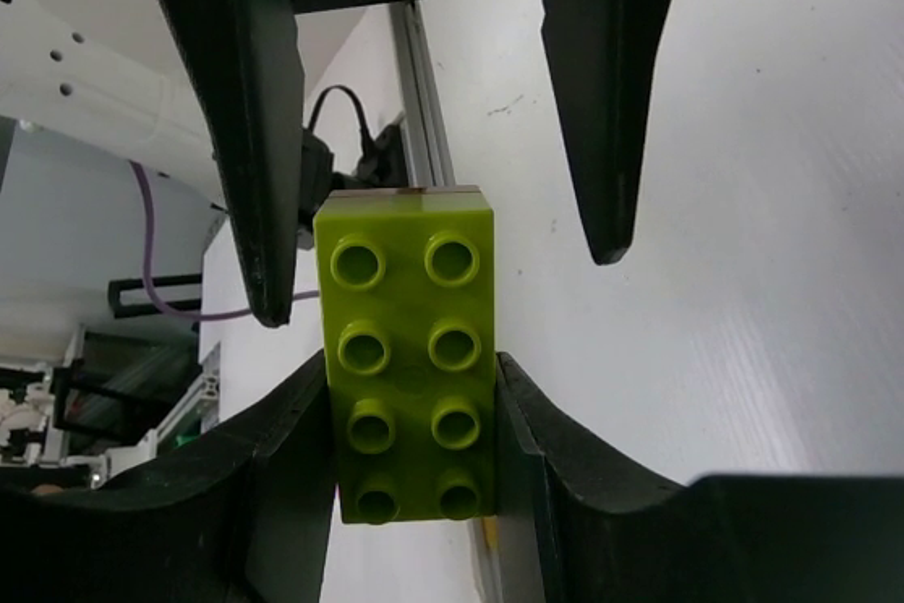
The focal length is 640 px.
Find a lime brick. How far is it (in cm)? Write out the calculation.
Position in the image: (404, 384)
Edges: (326, 358), (494, 353)
Apparent size = sqrt((494 - 326)^2 + (358 - 353)^2) = 168 px
Real size: about 3.2 cm
Depth = focal length * real size / apparent size = 640 * 3.2 / 168 = 12.2 cm
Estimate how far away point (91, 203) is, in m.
2.59
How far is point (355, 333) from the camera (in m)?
0.11
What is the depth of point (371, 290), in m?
0.12
